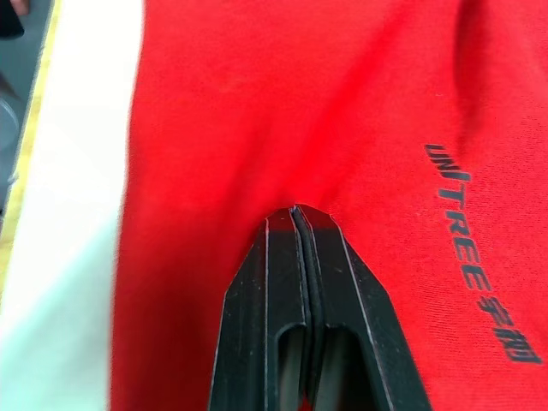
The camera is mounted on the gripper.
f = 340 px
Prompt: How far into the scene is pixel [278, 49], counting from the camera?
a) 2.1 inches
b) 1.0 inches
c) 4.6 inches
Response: c

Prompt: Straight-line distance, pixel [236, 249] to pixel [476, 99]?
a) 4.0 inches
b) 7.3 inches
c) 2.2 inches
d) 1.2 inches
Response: a

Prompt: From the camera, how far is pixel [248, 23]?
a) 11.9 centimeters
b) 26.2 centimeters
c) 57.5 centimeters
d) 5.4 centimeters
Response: a

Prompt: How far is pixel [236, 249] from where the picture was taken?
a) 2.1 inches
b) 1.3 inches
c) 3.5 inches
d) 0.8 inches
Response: c

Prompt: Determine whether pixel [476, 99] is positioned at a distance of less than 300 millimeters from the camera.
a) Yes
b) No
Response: a

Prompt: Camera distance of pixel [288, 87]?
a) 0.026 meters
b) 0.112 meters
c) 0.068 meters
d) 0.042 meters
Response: b

